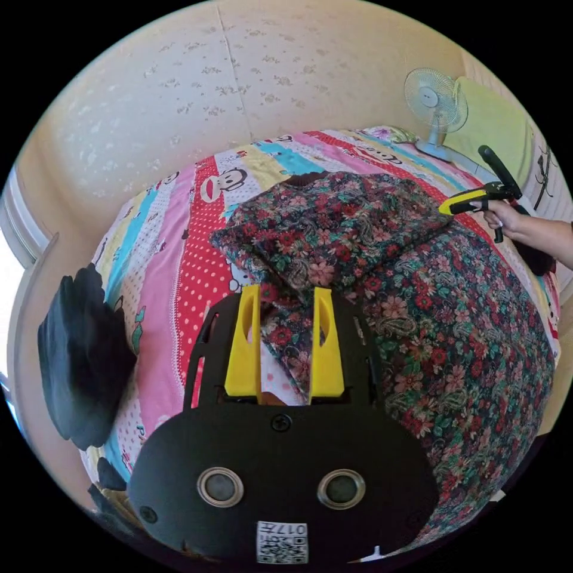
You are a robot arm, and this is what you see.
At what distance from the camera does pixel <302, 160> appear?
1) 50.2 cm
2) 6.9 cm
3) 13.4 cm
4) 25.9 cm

1)

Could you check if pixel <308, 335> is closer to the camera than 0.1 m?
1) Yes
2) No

2)

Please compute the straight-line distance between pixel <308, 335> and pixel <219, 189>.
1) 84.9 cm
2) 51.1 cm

2)

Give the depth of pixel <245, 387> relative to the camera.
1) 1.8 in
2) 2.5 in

2)

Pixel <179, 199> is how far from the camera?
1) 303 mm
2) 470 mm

2)

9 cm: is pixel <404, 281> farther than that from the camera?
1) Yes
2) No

1)

